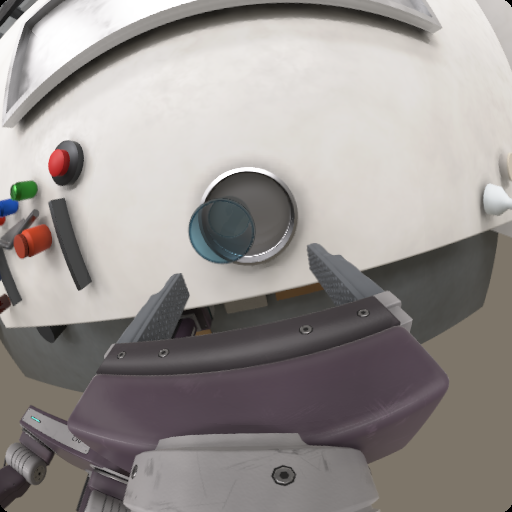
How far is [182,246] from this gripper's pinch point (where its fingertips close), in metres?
0.305

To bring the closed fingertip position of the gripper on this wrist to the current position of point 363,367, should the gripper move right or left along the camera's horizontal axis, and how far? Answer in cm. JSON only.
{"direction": "right", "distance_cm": 3.6}

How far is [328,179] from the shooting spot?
1.362ft

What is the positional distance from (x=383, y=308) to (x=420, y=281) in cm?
192.5

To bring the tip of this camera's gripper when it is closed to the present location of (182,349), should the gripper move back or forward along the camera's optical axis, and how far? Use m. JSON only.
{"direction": "back", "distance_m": 0.117}

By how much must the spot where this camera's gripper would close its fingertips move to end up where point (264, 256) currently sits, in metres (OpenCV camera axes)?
(0.026, -0.012, 0.262)

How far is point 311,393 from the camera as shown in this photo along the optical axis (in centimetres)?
4.2

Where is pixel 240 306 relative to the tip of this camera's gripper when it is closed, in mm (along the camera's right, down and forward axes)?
(-92, 317, 1194)

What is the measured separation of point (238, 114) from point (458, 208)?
67.5 cm

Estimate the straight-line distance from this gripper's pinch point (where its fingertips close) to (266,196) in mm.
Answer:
271

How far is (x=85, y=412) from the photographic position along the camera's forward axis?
3.9 centimetres

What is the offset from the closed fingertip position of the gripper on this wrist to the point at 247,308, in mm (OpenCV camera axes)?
(-47, 331, 1201)

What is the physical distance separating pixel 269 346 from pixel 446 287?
233.3 centimetres

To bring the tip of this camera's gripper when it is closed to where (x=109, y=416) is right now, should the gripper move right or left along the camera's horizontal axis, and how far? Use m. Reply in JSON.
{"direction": "left", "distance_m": 0.033}

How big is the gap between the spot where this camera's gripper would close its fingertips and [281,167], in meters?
0.297

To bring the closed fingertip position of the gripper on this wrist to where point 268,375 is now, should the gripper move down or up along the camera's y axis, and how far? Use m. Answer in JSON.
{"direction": "down", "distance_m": 0.018}

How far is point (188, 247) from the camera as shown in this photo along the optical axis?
450 mm

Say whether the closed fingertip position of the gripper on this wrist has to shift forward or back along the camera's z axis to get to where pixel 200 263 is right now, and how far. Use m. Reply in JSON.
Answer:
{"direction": "forward", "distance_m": 0.278}

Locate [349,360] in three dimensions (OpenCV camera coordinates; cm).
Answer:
(2.4, 2.7, 4.8)

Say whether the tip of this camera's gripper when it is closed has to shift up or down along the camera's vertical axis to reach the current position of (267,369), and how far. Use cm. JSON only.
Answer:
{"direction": "down", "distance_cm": 1.7}
